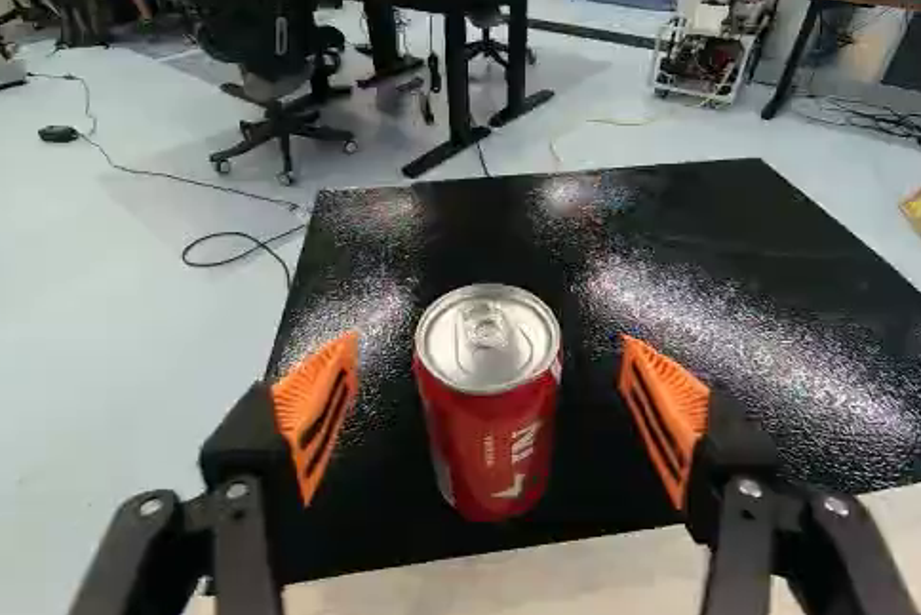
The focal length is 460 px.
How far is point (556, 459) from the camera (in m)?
0.244
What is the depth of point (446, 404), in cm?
16.0
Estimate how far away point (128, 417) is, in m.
1.115
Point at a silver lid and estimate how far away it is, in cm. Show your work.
Location: (488, 337)
Edges: (415, 338), (558, 338)
Apparent size = 558 - 415 = 143 px
Actual size: about 5.3 cm
Depth = focal length * actual size / apparent size = 460 * 5.3 / 143 = 17.0 cm
